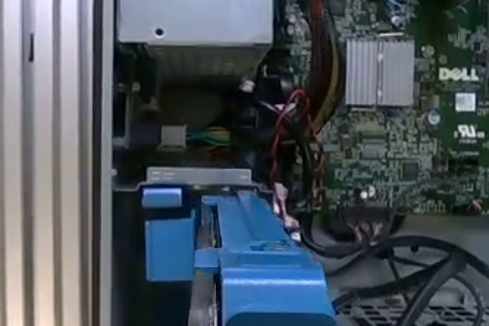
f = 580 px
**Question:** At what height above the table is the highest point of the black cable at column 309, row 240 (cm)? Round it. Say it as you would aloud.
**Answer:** Three centimetres

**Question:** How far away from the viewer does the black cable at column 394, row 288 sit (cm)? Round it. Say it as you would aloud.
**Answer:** Thirty-nine centimetres

